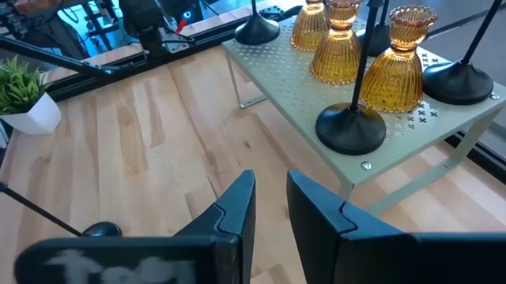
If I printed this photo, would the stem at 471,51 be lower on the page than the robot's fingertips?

Nope.

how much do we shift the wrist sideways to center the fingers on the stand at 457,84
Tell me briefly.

It's 20.3 centimeters to the right.

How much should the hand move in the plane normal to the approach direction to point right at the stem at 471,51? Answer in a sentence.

It's 20.8 centimeters to the right and 5.0 centimeters up in the gripper's frame.

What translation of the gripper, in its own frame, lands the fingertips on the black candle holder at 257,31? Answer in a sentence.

Go 0.3 centimeters to the left, 7.5 centimeters up and 34.0 centimeters forward.

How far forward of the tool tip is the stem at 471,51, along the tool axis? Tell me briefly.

Roughly 17.4 centimeters.

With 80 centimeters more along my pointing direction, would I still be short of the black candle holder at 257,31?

Nope

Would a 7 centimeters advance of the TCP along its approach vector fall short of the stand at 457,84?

Yep

